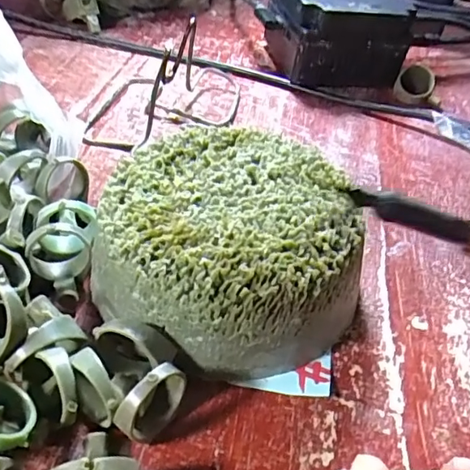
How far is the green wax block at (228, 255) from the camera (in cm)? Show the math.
Edges: (91, 253), (364, 253)
True span ≈ 11.0 cm
Span in the image = 364 - 91 = 273 px
Focal length ≈ 540 px
Depth = focal length · true span / span in the image = 540 · 11.0 / 273 = 21.8 cm
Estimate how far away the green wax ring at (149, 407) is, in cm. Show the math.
Edges: (182, 371), (125, 435)
True span ≈ 2.8 cm
Span in the image = √((182 - 125)² + (435 - 371)²) = 86 px
Depth = focal length · true span / span in the image = 540 · 2.8 / 86 = 17.6 cm
